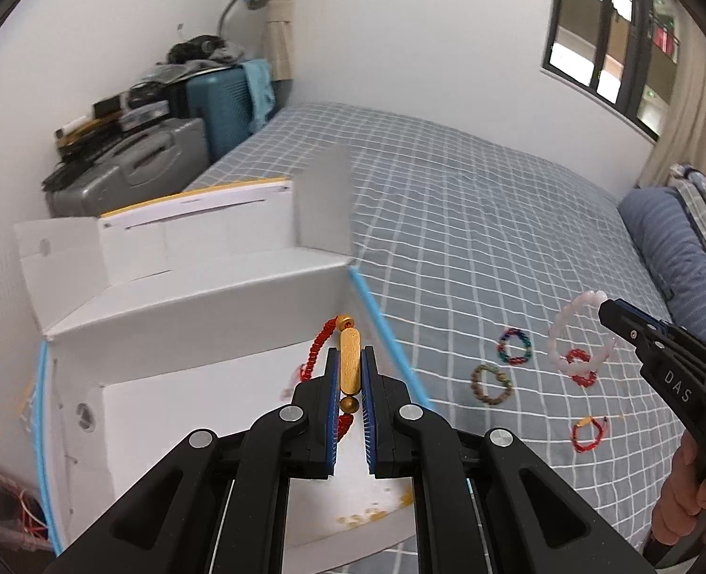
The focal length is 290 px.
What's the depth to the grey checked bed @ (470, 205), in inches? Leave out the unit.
26.6
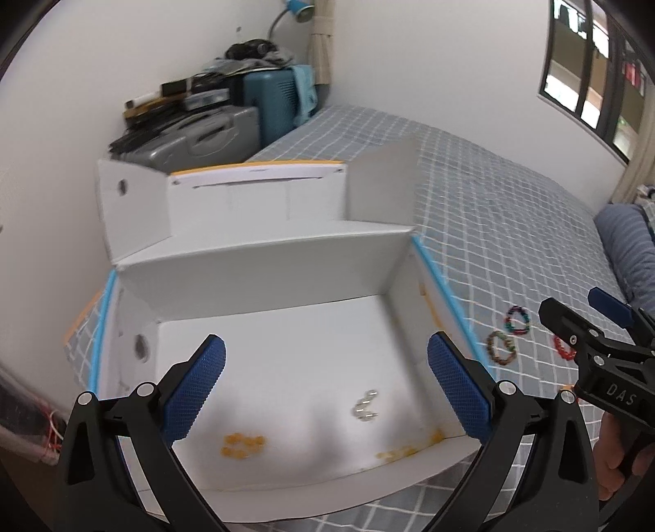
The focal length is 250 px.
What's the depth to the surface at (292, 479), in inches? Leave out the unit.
7.4
